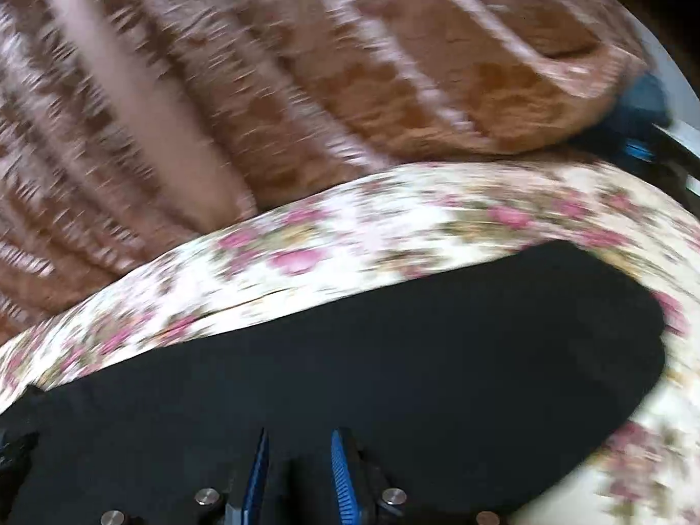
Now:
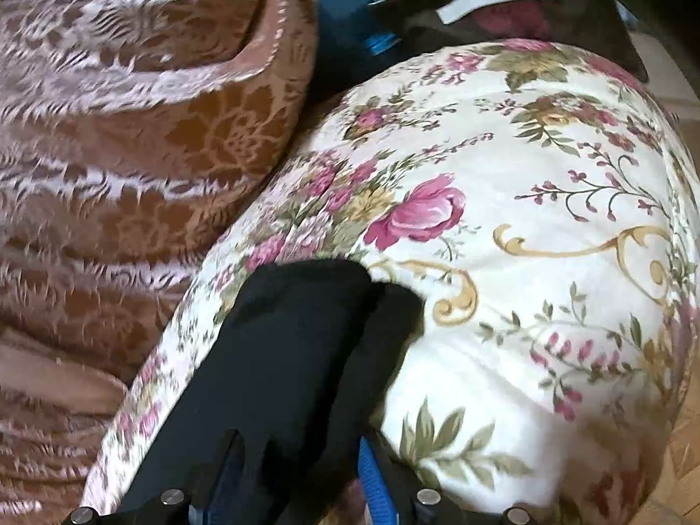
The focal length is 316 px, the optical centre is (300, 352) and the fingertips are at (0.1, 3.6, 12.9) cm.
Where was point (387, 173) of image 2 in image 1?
[636, 259]
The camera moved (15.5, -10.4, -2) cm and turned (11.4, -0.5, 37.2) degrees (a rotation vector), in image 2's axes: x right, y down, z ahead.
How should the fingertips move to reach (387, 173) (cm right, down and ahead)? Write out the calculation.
In image 1: (636, 259)
Lens distortion: too large to triangulate
Depth ≈ 21.4 cm
Right of the camera ≈ 6.9 cm
Down from the camera ≈ -14.2 cm
Offset = (right, down, depth) − fingertips = (6.9, -14.2, 21.4) − (0.1, 3.6, 12.9) = (6.8, -17.8, 8.5) cm
Between the fingers? no
